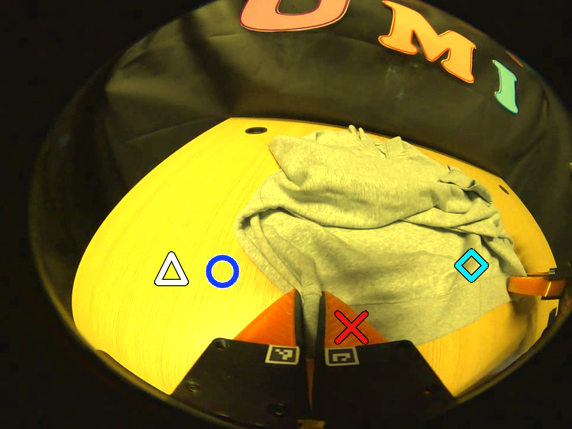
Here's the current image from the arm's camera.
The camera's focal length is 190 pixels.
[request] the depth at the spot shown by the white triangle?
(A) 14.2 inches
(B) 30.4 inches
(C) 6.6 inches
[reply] (C)
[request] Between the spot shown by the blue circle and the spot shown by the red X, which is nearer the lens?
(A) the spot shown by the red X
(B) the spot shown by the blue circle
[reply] (A)
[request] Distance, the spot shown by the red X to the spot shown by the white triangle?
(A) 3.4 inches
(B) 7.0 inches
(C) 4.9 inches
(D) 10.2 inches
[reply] (B)
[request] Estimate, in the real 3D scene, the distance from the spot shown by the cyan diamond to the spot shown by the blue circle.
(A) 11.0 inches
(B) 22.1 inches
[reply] (A)
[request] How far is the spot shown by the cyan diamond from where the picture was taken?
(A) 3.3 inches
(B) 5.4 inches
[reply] (B)
